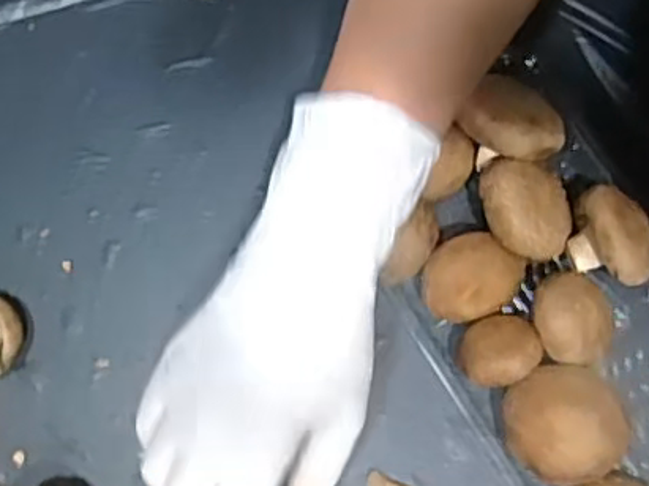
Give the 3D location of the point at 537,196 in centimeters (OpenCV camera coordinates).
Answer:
(9.5, -2.1, 39.4)

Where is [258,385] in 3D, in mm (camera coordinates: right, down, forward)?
(-25, 54, 333)

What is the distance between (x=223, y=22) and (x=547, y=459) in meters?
0.264

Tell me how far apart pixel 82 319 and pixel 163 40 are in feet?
0.484

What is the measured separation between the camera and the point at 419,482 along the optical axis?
41.9cm

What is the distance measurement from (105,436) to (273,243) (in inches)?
6.02

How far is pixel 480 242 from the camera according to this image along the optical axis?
1.331ft

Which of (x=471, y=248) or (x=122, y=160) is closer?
(x=471, y=248)

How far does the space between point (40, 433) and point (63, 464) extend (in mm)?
19

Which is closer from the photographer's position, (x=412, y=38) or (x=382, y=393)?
(x=412, y=38)

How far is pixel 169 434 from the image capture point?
1.111ft

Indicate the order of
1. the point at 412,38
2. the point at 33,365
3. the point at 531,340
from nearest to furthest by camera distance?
1. the point at 412,38
2. the point at 531,340
3. the point at 33,365

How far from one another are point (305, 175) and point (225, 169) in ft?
0.380

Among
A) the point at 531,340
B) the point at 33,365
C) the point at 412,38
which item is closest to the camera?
the point at 412,38

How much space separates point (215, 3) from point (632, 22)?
0.697ft

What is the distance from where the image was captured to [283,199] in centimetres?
34.3

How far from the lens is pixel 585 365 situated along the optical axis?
397mm

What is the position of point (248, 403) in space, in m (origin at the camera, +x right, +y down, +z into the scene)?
(-0.028, 0.060, 0.331)

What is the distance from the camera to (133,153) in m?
0.450

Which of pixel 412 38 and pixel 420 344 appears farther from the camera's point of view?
pixel 420 344

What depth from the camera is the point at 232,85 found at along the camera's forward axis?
1.484 feet

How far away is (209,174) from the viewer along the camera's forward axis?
0.446m

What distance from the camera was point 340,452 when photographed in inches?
14.08
